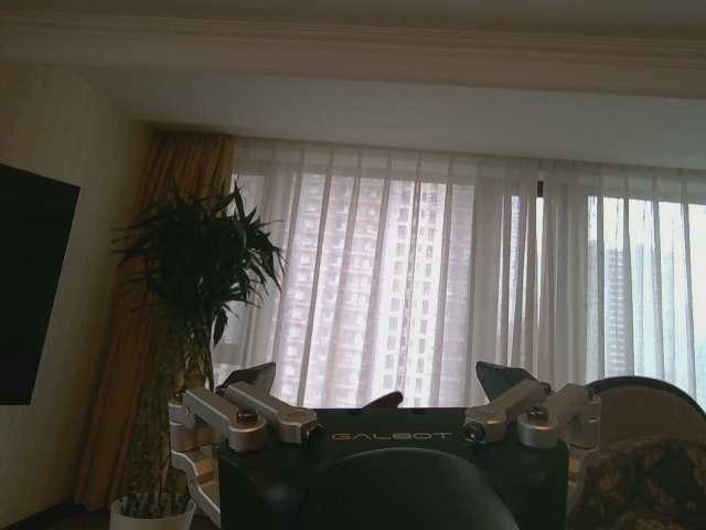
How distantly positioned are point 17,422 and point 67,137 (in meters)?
1.356

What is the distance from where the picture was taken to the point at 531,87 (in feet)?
6.135

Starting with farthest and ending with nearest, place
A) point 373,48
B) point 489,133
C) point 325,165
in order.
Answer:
point 325,165
point 489,133
point 373,48

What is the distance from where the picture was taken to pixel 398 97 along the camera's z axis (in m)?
2.057

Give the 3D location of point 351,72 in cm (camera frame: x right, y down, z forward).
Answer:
(-1.7, -88.2, 193.1)

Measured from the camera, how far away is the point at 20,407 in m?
1.990

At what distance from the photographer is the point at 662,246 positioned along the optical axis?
259.5 cm

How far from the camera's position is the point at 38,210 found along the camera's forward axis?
5.830ft

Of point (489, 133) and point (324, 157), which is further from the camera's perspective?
point (324, 157)

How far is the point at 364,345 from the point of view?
256.0 centimetres

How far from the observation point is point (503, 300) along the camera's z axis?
2572 millimetres

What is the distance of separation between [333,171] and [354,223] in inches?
14.81

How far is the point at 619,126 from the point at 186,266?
213.4 cm

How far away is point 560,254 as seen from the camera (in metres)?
2.630

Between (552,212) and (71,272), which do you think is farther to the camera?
(552,212)

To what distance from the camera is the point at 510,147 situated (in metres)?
2.466

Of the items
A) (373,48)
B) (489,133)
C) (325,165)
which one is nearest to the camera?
(373,48)

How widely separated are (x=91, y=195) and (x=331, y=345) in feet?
5.041

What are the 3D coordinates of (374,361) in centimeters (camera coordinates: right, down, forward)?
(11.3, 53.2, 253.8)

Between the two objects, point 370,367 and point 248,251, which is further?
point 370,367

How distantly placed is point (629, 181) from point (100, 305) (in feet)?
10.659

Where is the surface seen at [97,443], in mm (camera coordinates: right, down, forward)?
(-1419, 953, 2374)

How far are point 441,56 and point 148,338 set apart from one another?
2.139 m
